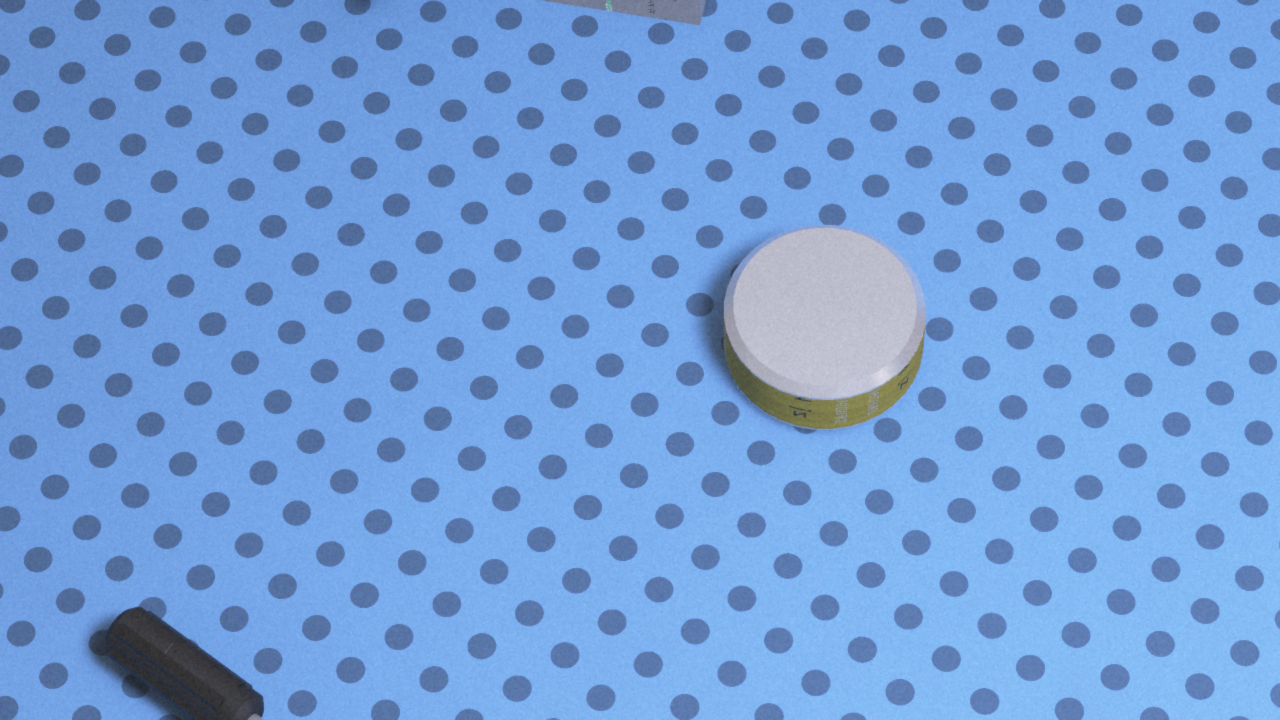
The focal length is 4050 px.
<question>Give the depth of the can @ (824,327) relative to the camera.</question>
<answer>About 5.6 ft.</answer>
<question>Find the distance between the surface at (426,242) and the can @ (824,327).</question>
<answer>About 0.6 ft.</answer>
<question>From where this photo was taken, how far away is the surface at (619,3)?</question>
<answer>About 5.9 ft.</answer>
<question>How far are the surface at (897,391) and the surface at (619,3) from each other?</question>
<answer>About 0.8 ft.</answer>
<question>How far from the camera would you say the surface at (113,642) is?</question>
<answer>About 5.4 ft.</answer>
